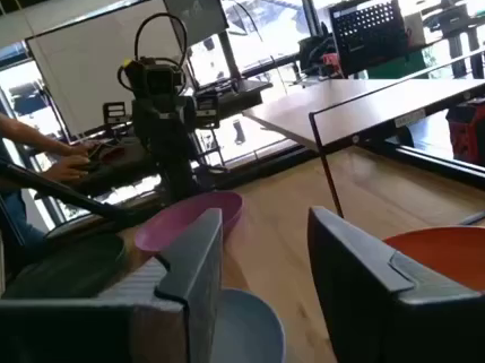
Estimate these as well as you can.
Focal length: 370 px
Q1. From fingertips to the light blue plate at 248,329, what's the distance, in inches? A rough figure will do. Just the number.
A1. 11

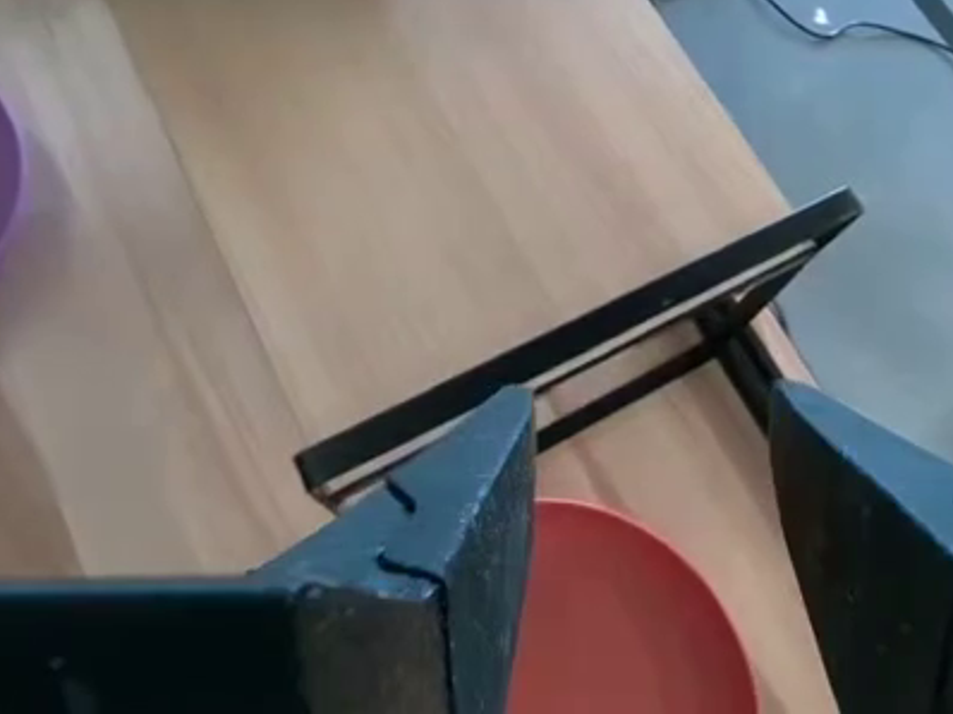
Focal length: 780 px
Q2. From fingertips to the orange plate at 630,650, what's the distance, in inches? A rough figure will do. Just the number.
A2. 12

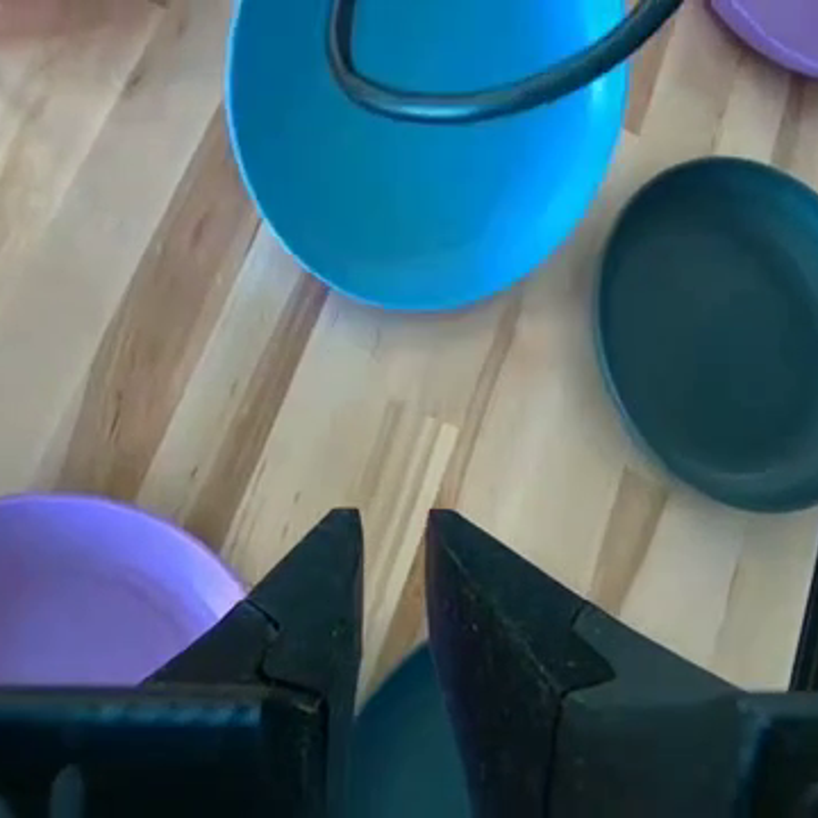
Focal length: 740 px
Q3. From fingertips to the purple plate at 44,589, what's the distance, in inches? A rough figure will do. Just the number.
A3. 10

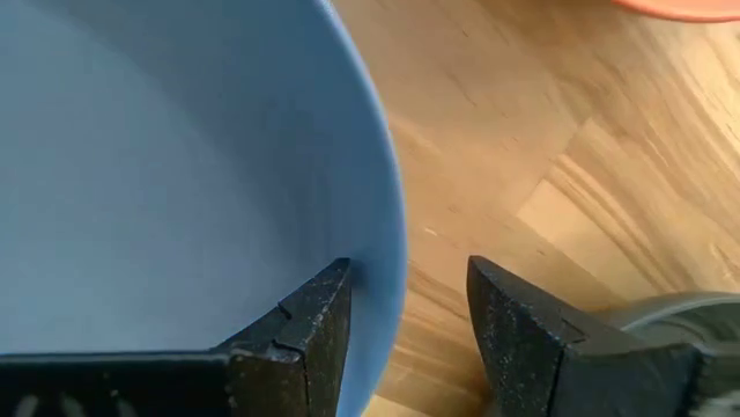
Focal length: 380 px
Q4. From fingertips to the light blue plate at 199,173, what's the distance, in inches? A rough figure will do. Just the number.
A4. 3

